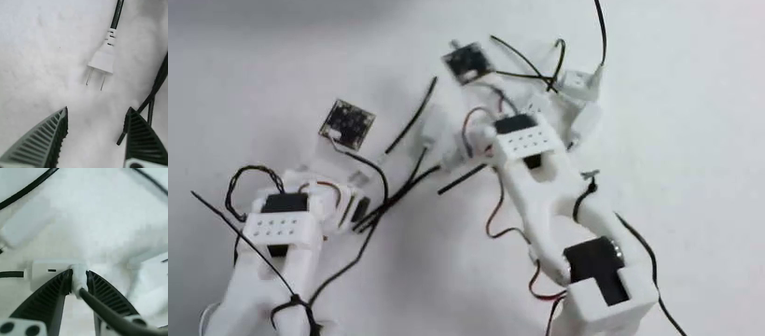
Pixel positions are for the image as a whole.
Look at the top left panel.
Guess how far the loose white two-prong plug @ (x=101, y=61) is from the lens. 13.2 cm
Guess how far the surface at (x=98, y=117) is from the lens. 14.0 cm
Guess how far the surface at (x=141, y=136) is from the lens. 10.0 cm
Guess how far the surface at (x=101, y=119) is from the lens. 14.0 cm
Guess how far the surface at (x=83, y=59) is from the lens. 13.9 cm
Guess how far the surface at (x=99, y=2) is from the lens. 13.4 cm
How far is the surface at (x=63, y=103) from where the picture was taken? 14.3 cm
